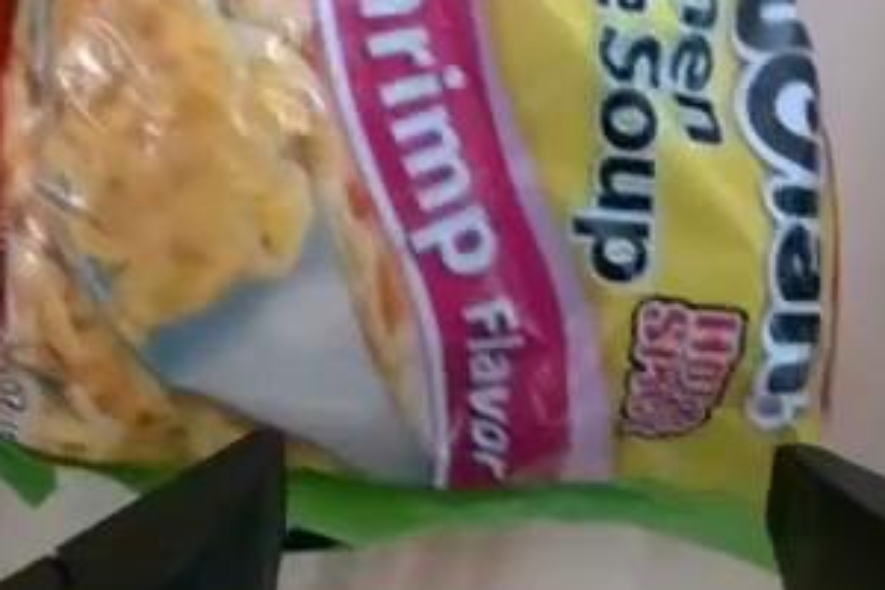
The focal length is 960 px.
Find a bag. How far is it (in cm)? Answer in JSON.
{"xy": [420, 213], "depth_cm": 10.2}
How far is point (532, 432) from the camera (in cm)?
10.9
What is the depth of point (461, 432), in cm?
10.9
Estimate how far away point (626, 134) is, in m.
0.101
